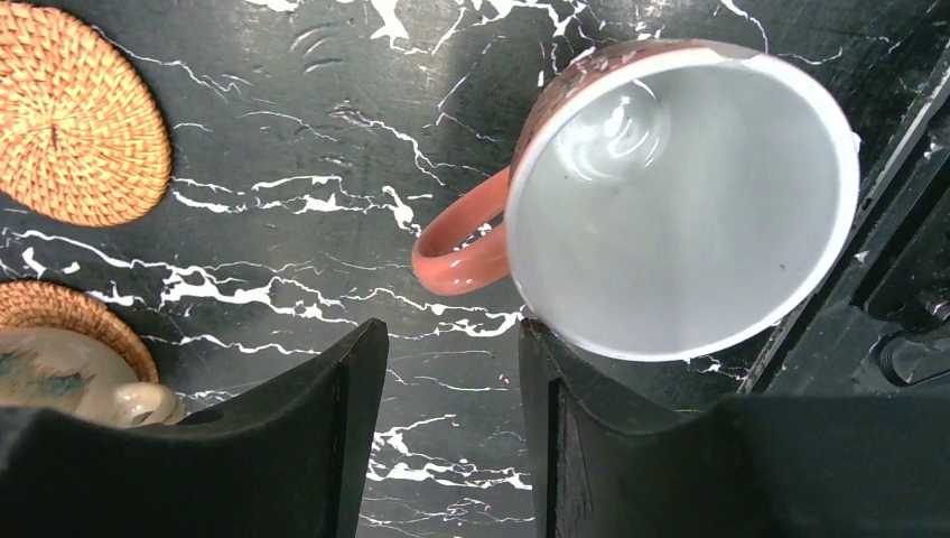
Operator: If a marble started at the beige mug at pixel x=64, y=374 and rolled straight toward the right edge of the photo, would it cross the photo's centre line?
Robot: yes
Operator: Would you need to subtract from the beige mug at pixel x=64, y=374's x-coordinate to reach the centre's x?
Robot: no
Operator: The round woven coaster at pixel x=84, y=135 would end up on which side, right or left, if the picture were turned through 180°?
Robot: right
